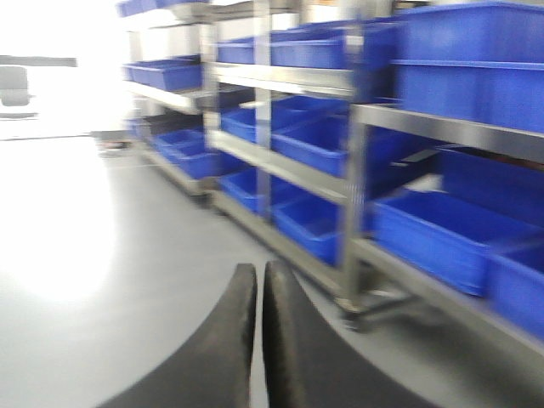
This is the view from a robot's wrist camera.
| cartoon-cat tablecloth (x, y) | Can't see any cartoon-cat tablecloth. |
| the shelf at 353,213 distance from lens | 1.39 meters. |
